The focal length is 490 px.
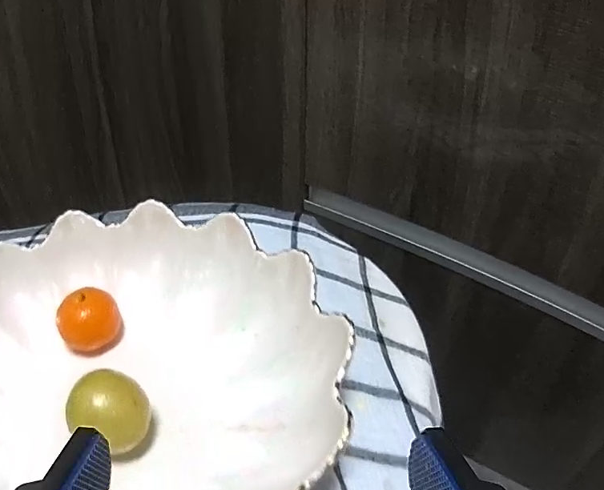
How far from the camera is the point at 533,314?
491 mm

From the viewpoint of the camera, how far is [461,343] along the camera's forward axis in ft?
1.871

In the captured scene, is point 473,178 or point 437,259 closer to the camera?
point 473,178

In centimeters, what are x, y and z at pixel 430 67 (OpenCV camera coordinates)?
(12.1, -16.6, 43.0)

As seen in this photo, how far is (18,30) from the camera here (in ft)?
1.823

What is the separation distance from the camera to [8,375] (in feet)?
0.943

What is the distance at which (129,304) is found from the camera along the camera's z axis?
0.336m

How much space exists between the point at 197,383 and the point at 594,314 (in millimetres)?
400

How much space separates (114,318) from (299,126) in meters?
0.328

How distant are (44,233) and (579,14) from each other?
0.513m

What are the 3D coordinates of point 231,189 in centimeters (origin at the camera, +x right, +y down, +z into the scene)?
(-9.6, -7.7, 67.1)

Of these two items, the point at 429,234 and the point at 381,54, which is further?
the point at 429,234

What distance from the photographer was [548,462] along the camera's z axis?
1.862ft

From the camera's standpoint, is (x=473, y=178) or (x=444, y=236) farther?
(x=444, y=236)

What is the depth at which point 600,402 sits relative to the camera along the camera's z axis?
481 mm

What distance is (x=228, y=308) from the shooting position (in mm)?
323

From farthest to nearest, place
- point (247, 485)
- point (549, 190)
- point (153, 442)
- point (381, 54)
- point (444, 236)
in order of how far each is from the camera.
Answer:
point (444, 236)
point (381, 54)
point (549, 190)
point (153, 442)
point (247, 485)

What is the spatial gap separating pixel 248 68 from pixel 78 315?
366 millimetres

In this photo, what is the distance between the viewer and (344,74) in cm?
48.6

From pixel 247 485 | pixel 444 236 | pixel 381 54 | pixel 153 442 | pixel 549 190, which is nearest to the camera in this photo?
pixel 247 485

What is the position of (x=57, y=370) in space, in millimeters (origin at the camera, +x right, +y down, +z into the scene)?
(-166, 83, 298)

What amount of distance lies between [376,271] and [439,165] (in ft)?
0.486

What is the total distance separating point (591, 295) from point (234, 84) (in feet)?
1.519
